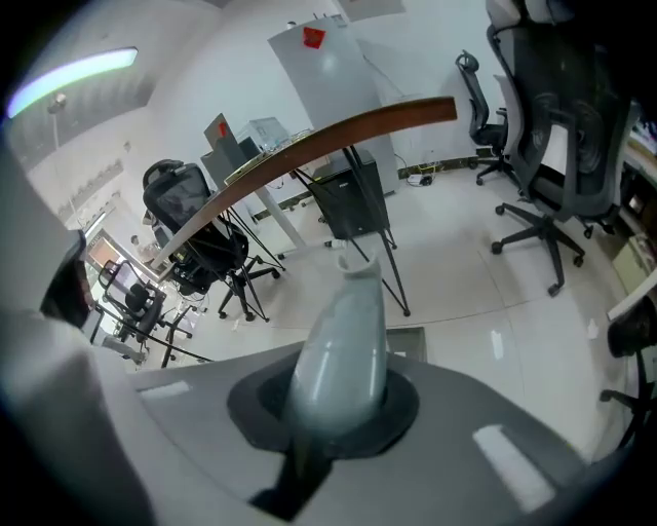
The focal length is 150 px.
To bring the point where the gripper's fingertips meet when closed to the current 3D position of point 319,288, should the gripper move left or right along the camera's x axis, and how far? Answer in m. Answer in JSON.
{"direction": "left", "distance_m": 0.057}

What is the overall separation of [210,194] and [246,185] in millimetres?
997

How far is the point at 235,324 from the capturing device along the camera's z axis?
1.07m

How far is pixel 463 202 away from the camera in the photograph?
0.94m

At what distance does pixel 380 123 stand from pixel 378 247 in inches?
36.74

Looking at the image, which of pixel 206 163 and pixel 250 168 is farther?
pixel 206 163

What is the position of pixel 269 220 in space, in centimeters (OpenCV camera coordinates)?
(-85.1, -62.1, 207.1)

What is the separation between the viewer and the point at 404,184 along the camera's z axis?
1395 mm

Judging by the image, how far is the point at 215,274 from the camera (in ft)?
2.68

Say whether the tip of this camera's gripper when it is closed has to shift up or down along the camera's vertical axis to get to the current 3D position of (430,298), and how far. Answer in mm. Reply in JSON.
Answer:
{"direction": "down", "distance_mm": 114}

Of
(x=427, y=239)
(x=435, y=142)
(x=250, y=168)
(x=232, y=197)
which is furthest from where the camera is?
(x=435, y=142)

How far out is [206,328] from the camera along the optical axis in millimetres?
1184

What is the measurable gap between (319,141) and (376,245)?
3.102 feet

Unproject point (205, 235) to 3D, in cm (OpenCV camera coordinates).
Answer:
(-73.5, -16.9, 77.2)

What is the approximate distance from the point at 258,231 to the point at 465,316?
225.6cm

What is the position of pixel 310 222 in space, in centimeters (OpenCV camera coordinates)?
(-20.0, -43.8, 158.5)

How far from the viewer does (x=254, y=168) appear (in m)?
0.17

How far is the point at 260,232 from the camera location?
1.93m

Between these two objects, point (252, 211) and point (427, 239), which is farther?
point (252, 211)

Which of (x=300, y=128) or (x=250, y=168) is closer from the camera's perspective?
(x=250, y=168)

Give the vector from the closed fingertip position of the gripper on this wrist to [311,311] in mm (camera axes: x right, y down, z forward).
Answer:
(-101, 231, 794)

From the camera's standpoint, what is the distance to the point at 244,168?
18.7 cm

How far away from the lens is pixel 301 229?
1.57 metres

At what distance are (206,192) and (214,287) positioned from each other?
48.34 inches

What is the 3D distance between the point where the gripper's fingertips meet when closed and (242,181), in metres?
0.22

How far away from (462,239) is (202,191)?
65.12 inches

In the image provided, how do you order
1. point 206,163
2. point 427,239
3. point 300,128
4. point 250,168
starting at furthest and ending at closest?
point 300,128 > point 427,239 > point 206,163 > point 250,168
